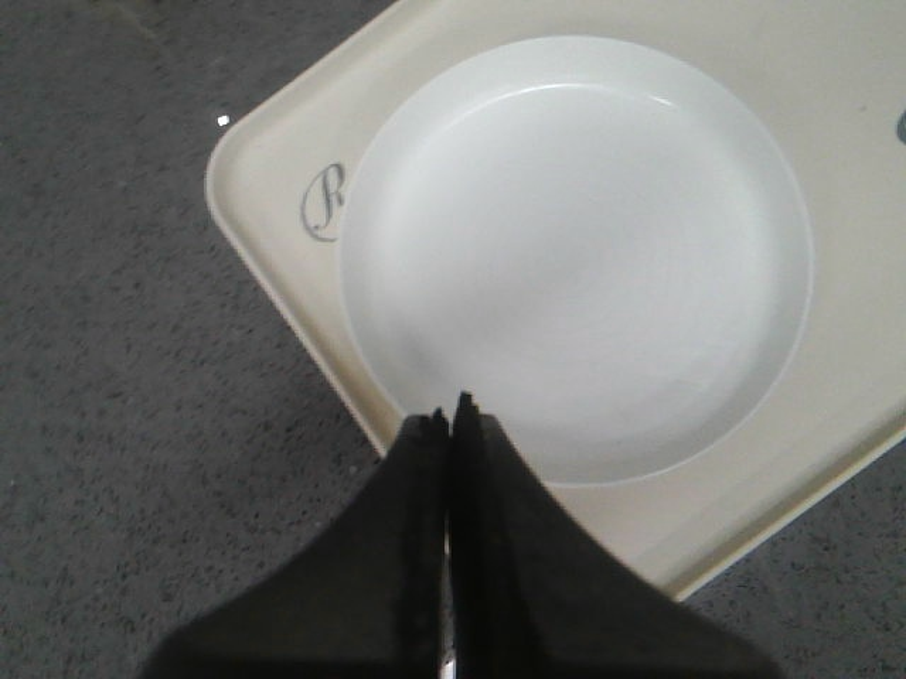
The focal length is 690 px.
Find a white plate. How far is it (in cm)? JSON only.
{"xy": [576, 241], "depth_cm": 29.4}
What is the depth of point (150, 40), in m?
0.349
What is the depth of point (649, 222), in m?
0.291
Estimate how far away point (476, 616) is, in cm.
8.5
